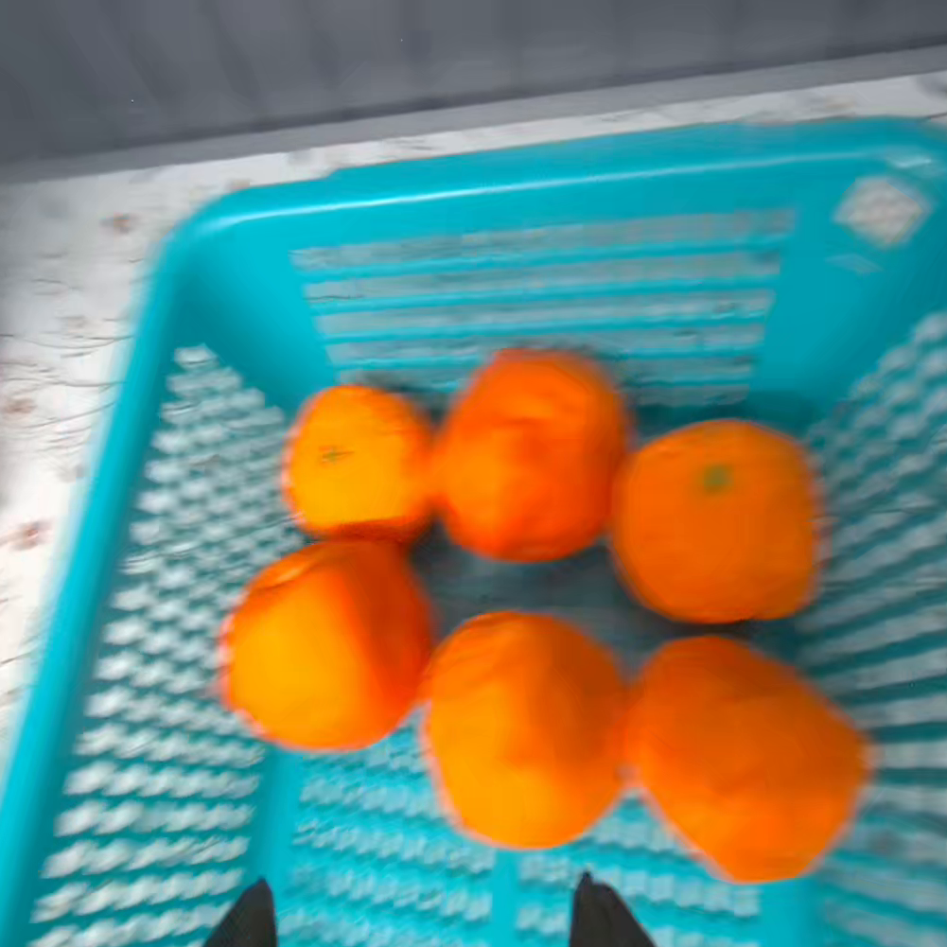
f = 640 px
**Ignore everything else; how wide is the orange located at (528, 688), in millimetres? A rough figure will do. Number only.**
62

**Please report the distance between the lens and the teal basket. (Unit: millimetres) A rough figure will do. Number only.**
219

